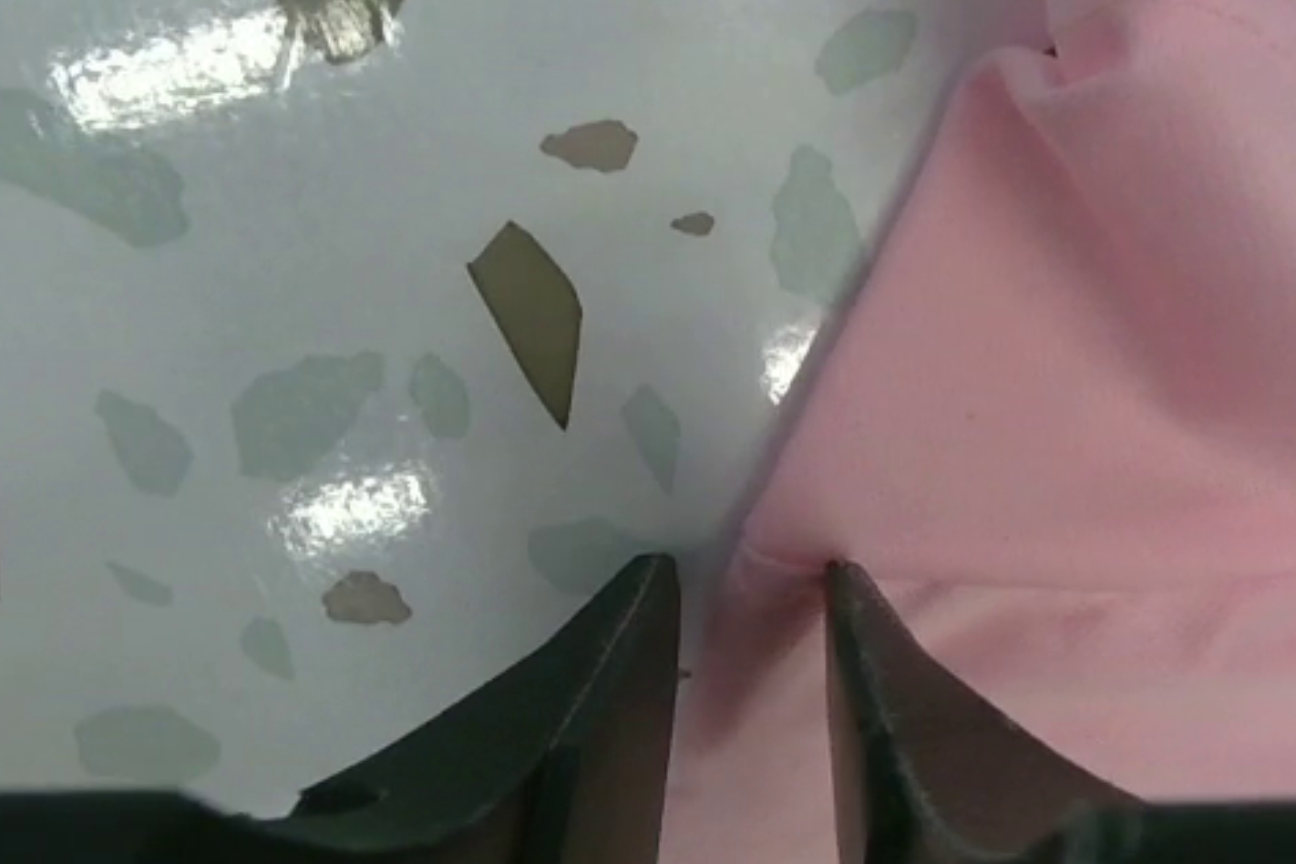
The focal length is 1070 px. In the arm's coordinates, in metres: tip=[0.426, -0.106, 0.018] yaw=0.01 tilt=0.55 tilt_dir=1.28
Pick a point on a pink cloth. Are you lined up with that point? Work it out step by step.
Pink cloth: at (1231, 422)
Where the gripper would land: (745, 567)
Gap right in the image ≈ 0.067 m
Gap up in the image ≈ 0.020 m
Image right, in the arm's axes = (cos(yaw), sin(yaw)) = (cos(0.01), sin(0.01)) = (1.000, 0.010)
Image up, in the arm's axes = (-sin(yaw), cos(yaw)) = (-0.010, 1.000)
Move = gap right × image right + gap up × image up = 0.067 × (1.000, 0.010) + 0.020 × (-0.010, 1.000) = (0.067, 0.021) m
New position = tip + move = (0.426, -0.106) + (0.067, 0.021) = (0.493, -0.085) m
Distance to move = √(0.067² + 0.021²) = 0.070 m
Lined up (within 0.02 m)? 0.070 ≥ 0.02, so no
